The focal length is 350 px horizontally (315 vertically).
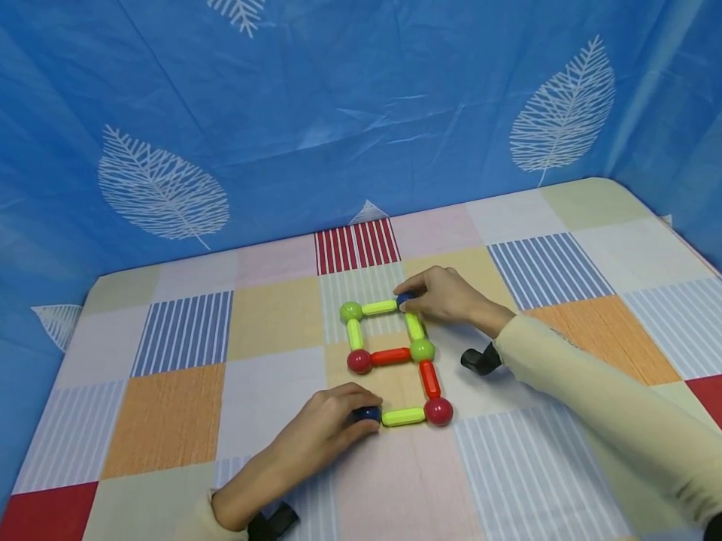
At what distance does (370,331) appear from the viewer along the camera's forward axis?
52.5cm

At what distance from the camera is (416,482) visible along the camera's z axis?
0.392 m

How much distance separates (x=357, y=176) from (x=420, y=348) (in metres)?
0.317

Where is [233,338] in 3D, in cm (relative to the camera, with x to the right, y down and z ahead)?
(-19.5, 11.6, 54.4)

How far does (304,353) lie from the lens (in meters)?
0.508

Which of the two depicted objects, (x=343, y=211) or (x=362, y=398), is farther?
(x=343, y=211)

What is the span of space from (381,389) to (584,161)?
575mm

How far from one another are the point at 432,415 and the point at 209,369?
320 mm

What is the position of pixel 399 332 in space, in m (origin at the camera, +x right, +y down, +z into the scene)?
(0.057, 0.102, 0.516)

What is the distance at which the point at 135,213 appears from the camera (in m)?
0.545

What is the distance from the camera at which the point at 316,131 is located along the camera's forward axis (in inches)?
19.32

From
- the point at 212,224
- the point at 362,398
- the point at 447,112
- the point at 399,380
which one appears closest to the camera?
the point at 362,398

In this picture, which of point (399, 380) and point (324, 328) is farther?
point (324, 328)

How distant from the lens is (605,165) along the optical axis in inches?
25.92

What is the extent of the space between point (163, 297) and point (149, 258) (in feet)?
0.308

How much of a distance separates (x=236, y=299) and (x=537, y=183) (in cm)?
58.8

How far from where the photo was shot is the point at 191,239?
0.619m

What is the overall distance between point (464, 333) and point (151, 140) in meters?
0.508

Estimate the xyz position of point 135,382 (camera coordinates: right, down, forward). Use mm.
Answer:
(-324, 179, 512)

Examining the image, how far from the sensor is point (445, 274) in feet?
1.466

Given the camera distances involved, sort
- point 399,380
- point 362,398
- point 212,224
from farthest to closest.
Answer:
point 212,224 → point 399,380 → point 362,398

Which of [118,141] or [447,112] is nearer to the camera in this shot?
[118,141]

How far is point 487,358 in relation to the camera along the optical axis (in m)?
0.404
